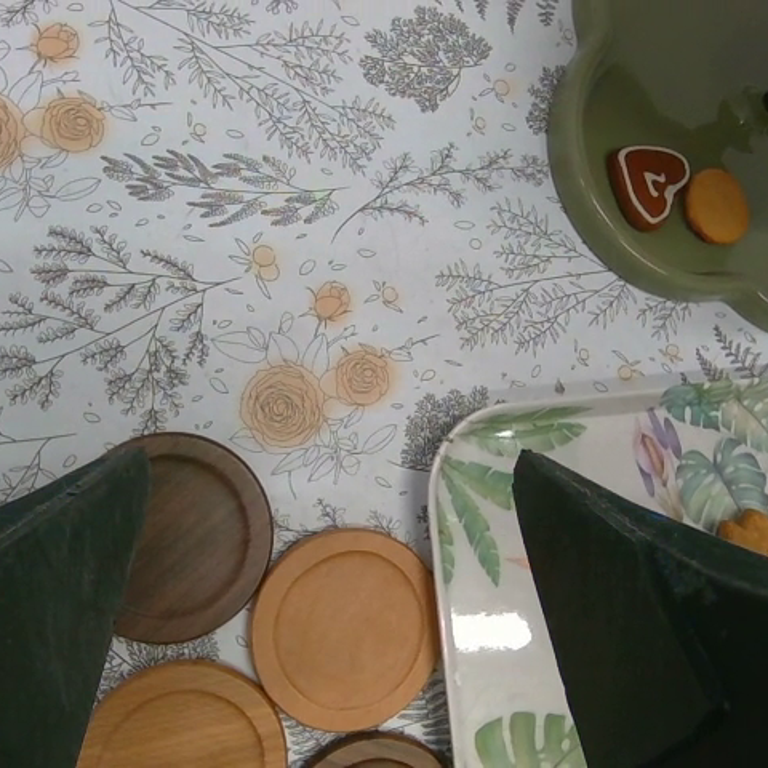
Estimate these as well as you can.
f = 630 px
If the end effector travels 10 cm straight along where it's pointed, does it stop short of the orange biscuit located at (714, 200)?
Yep

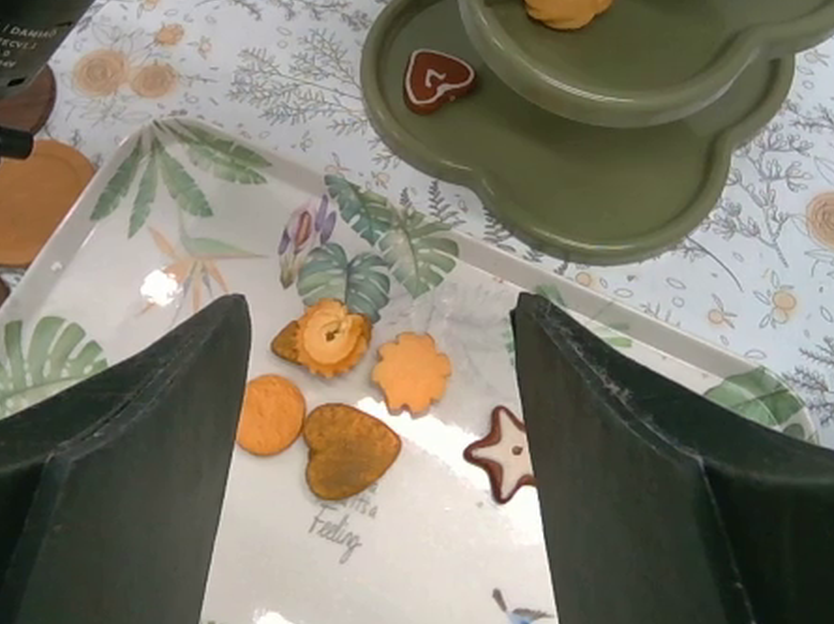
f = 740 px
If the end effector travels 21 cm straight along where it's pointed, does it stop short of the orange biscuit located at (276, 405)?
Nope

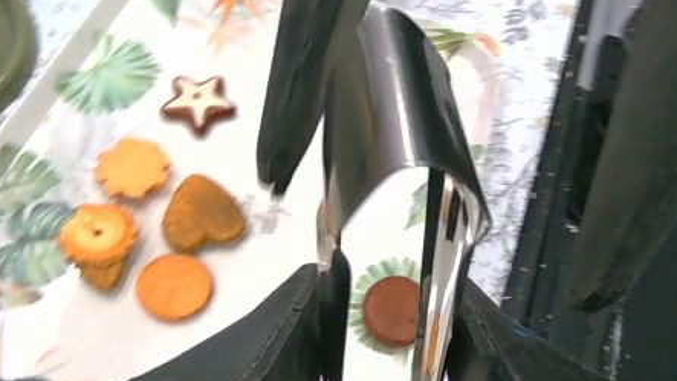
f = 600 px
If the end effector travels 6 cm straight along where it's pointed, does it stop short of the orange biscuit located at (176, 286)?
Yep

